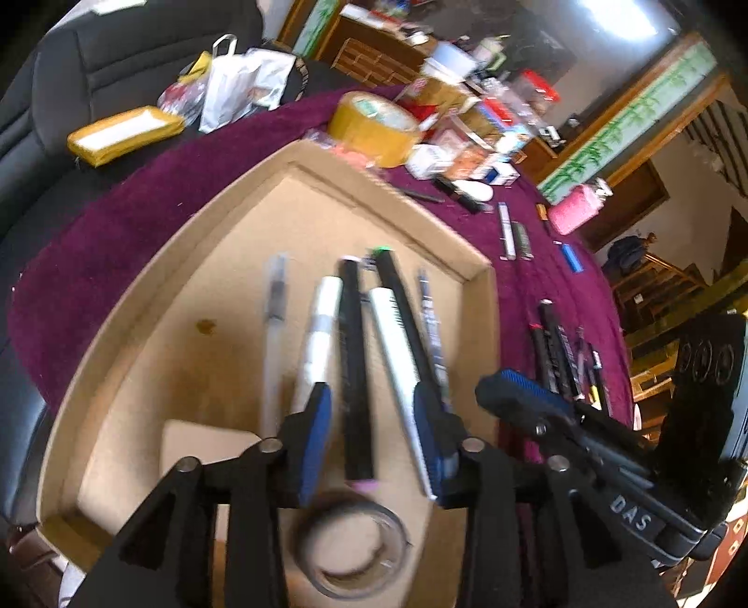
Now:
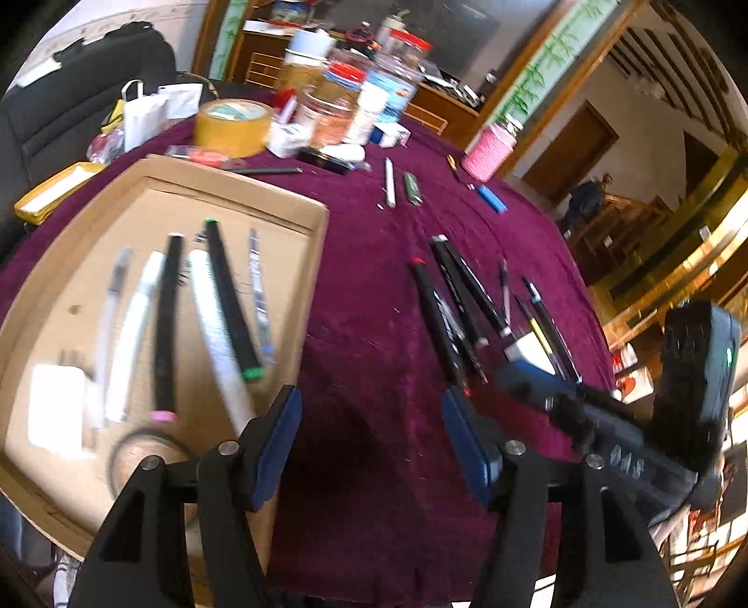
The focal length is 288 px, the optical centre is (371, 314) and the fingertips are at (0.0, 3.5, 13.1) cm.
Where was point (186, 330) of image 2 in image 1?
[374, 384]
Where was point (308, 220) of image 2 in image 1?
[467, 269]
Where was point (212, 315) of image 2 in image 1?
[407, 372]
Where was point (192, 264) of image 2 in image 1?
[374, 302]
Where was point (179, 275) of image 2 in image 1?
[360, 312]
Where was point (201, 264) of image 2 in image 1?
[385, 304]
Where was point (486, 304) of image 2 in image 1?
[571, 371]
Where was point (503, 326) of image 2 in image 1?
[579, 392]
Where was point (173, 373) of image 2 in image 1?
[373, 438]
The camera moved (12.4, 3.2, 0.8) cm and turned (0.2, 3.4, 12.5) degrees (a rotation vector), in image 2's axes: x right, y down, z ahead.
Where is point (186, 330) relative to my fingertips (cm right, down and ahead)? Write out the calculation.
In image 1: (374, 384)
Lens distortion: too large to triangulate
Depth ~ 16.6 cm
Right of the camera ~ -12.6 cm
Down from the camera ~ 1.1 cm
From the fingertips = (right, down, depth) - fingertips = (-12.6, 1.1, 16.6) - (0.0, 3.5, 13.1) = (-12.6, -2.4, 3.5) cm
Between the fingers? no
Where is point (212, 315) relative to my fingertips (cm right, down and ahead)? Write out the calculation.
In image 1: (407, 372)
Lens distortion: too large to triangulate
Depth ~ 17.0 cm
Right of the camera ~ -10.6 cm
Down from the camera ~ 0.1 cm
From the fingertips = (right, down, depth) - fingertips = (-10.6, 0.1, 17.0) - (0.0, 3.5, 13.1) = (-10.6, -3.4, 3.9) cm
Between the fingers? no
